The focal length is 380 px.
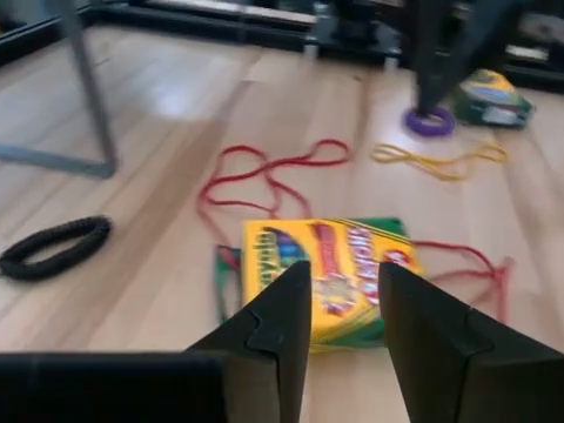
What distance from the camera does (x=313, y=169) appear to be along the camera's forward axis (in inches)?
12.39

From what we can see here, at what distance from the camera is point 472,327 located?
0.209ft

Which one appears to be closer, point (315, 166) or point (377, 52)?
point (315, 166)

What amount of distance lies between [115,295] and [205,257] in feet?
0.17

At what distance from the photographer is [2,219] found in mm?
258

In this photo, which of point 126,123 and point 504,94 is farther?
point 504,94

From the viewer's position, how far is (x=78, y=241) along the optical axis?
0.798 feet

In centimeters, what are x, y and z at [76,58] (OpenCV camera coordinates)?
(-12.3, -9.2, 23.9)

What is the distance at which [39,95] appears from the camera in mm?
387

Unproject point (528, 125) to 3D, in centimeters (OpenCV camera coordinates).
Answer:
(27.0, -9.5, 39.5)

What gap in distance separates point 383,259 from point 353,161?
14.0cm

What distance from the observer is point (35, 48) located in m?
0.47

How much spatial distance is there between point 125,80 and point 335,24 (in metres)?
0.28

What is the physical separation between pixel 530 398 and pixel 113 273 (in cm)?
22.5

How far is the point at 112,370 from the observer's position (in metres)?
0.04

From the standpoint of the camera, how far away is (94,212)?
0.27 metres

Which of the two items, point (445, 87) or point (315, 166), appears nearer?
point (445, 87)

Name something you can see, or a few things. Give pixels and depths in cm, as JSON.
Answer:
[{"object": "box", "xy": [327, 276], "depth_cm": 19.6}]
